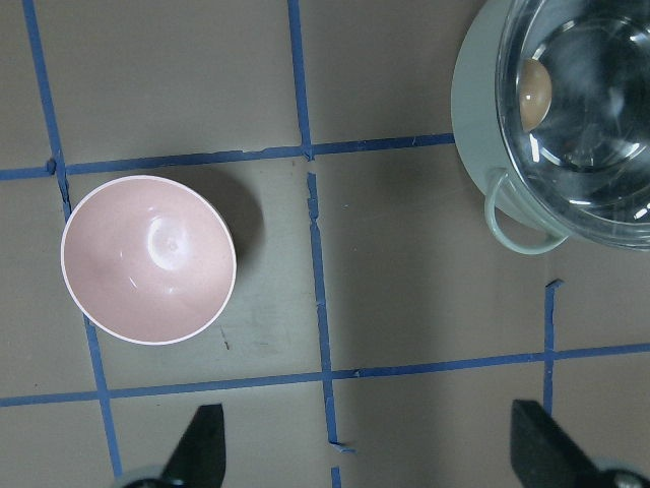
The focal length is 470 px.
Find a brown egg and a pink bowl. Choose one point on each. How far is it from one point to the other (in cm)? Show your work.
Brown egg: pixel (535, 86), depth ≈ 38.7 cm
Pink bowl: pixel (149, 264), depth ≈ 46.4 cm
Offset in the image plane ≈ 37.9 cm
Depth offset = 46.4 − 38.7 = 7.7 cm
Straight-line distance = √(offset in the image plane² + depth offset²) = √(37.9² + 7.7²) = 38.7 cm
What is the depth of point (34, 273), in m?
0.47
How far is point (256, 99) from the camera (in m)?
0.44
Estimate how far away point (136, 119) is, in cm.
44.3
